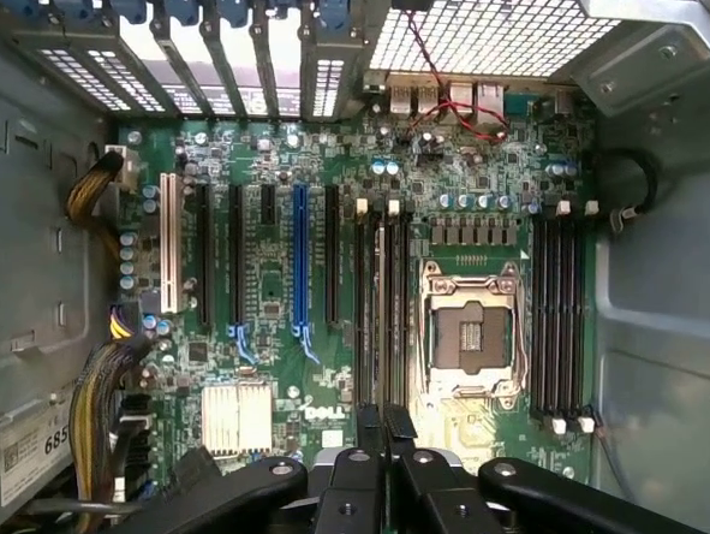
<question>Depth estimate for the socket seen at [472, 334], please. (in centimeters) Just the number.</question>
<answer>32.6</answer>
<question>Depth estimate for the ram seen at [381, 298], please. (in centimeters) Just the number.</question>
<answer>31.8</answer>
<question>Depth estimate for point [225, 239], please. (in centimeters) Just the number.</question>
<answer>30.8</answer>
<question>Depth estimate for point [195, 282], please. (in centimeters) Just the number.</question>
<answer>30.1</answer>
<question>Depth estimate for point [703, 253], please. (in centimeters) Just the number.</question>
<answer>24.9</answer>
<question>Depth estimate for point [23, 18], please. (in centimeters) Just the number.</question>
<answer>18.8</answer>
